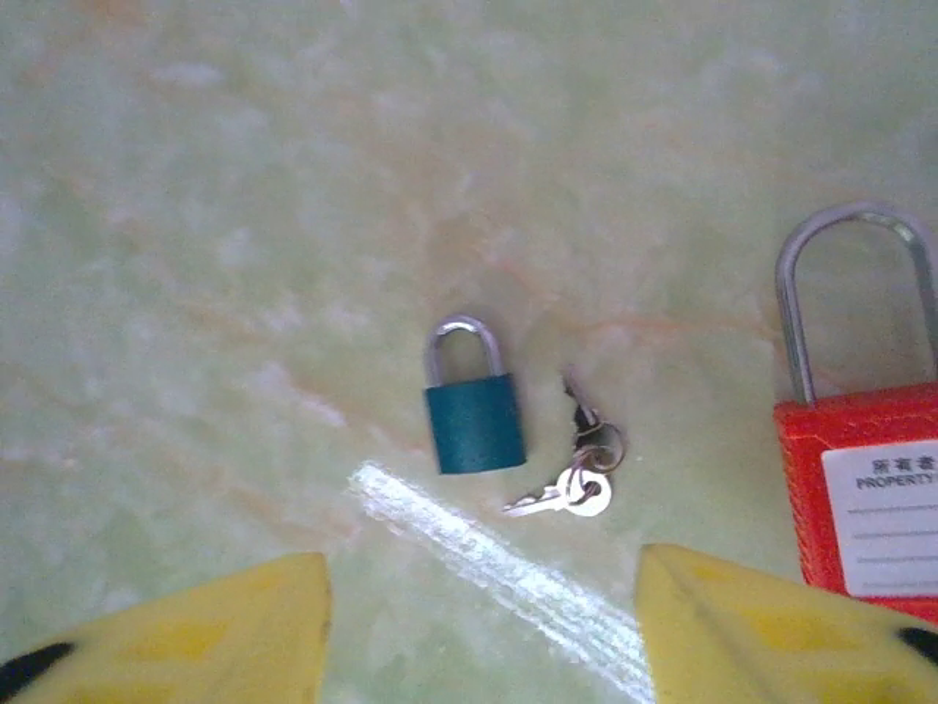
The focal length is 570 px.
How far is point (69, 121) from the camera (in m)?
0.21
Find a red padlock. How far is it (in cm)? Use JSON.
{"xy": [858, 451], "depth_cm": 11.3}
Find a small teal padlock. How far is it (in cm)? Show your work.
Pixel: (474, 414)
Endpoints: (453, 315), (485, 470)
Size in the image = √((485 − 453)² + (470 − 315)²) = 158 px
True size ≈ 4.3 cm
Depth = focal length × true size / size in the image = 570 × 4.3 / 158 = 15.5 cm
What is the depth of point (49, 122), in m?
0.22
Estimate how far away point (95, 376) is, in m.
0.21
